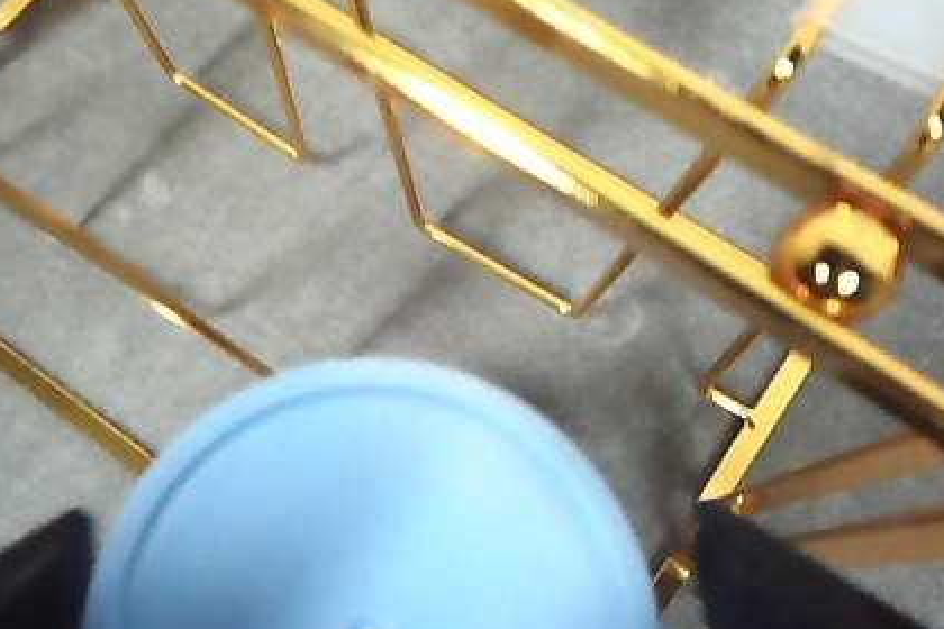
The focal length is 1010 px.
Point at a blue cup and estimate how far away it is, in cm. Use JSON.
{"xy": [371, 607], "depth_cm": 9.7}
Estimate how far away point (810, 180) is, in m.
0.08
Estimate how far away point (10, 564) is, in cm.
10.6
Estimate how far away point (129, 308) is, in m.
0.26
